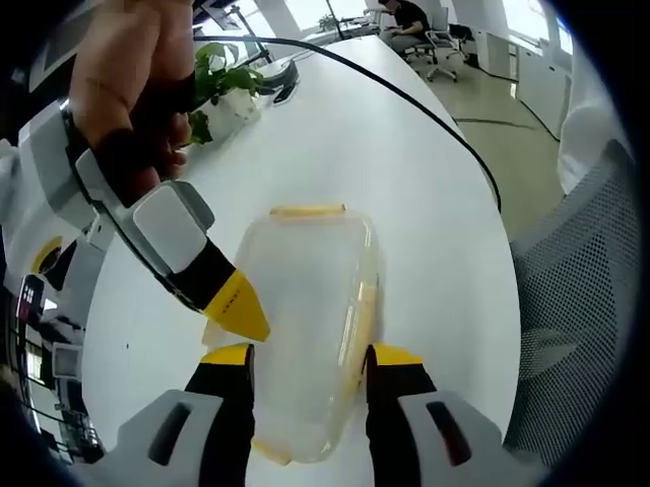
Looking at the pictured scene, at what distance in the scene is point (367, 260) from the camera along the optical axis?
8.16 inches

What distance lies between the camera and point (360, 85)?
0.419 metres

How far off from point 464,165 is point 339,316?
0.236 metres

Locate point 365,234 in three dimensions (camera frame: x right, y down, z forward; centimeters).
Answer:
(4.6, -1.1, 22.2)

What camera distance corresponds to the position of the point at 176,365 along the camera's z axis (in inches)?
8.85

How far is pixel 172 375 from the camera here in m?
0.218

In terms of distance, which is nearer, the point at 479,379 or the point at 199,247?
the point at 199,247

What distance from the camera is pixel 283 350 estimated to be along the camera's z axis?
0.627ft

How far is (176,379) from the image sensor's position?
213mm

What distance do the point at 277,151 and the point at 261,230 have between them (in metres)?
0.179

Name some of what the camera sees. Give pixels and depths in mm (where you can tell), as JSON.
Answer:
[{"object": "white table", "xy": [406, 193], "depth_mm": 228}, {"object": "yellow latch", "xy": [307, 211], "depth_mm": 265}, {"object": "clear food container", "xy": [305, 335]}]

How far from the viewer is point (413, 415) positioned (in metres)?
0.045

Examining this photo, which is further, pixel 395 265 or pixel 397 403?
pixel 395 265

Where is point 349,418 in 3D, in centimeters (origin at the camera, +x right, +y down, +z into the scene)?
(2.5, 14.8, 13.9)

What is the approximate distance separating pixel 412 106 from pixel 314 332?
40.2cm

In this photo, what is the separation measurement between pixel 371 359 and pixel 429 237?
0.477 ft

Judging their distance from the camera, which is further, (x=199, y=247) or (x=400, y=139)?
(x=400, y=139)

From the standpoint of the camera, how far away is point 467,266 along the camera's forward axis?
16.6 centimetres
